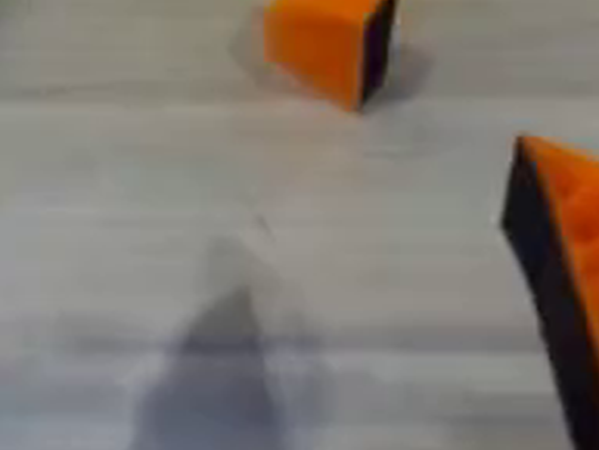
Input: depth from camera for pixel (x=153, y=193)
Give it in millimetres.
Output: Around 403 mm.
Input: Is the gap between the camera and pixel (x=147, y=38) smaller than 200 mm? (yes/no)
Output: No
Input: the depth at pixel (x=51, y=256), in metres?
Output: Close to 0.398 m.
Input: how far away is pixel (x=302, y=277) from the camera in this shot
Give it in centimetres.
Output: Around 39.7 cm.
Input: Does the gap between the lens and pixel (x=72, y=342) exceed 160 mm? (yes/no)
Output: Yes
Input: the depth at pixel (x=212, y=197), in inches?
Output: I'd estimate 15.8 in.
